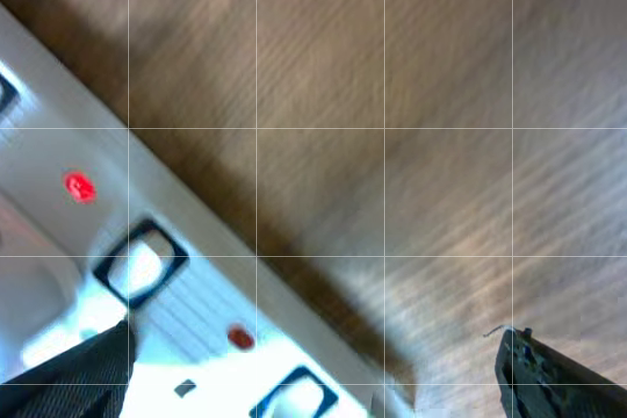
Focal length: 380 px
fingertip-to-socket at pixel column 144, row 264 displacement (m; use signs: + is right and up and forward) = (-0.04, 0.02, 0.00)
